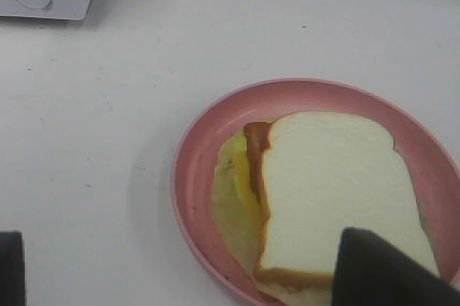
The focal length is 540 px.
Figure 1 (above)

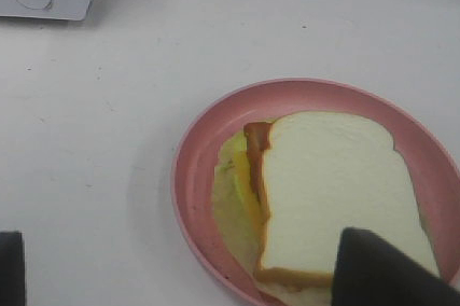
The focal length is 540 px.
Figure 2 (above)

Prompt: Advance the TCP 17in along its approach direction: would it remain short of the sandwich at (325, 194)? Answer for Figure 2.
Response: No

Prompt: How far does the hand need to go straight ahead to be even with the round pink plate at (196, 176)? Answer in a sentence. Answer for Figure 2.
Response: Along the gripper's pointing direction, the round pink plate at (196, 176) lies ahead of the fingertips by 10.8in.

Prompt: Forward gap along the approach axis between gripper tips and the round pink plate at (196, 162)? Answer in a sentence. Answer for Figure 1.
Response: Ignoring sideways offset, the round pink plate at (196, 162) is ahead of the fingertips along the tool axis by 11.2in.

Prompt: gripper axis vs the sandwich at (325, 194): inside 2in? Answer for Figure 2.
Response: No

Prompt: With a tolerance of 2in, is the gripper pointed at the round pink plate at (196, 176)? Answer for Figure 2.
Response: No

